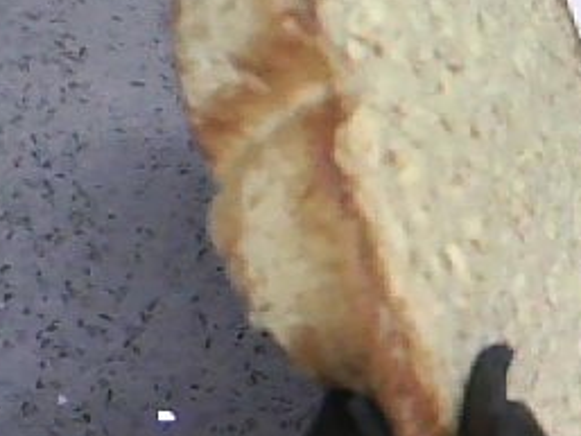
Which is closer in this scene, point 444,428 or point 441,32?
point 444,428

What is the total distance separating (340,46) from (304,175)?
0.047 feet

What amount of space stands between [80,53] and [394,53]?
0.621ft

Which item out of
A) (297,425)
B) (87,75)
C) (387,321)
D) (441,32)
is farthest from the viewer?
(87,75)

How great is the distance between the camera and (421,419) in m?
0.11

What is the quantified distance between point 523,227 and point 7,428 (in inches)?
6.01

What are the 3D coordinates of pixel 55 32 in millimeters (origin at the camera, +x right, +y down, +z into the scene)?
(-60, -48, 299)

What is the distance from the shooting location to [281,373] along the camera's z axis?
27.8 centimetres

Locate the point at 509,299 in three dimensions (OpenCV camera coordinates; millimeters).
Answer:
(26, 10, 131)

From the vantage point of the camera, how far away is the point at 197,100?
0.12 m

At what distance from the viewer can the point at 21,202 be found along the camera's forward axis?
0.28m

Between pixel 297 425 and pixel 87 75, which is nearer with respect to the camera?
pixel 297 425

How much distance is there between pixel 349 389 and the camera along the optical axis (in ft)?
0.37

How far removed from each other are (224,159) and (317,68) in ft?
0.05

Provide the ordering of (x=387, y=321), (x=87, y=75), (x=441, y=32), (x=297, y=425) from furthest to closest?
1. (x=87, y=75)
2. (x=297, y=425)
3. (x=441, y=32)
4. (x=387, y=321)

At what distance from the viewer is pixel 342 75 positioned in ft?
0.37

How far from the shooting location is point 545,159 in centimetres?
15.1

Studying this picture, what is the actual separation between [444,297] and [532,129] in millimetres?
41

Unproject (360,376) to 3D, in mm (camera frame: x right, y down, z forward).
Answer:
(7, 16, 111)

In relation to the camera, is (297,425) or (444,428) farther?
(297,425)

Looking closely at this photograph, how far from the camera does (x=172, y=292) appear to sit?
0.913ft

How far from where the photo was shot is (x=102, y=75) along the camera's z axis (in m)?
0.30

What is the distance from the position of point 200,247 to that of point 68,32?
6.7 cm
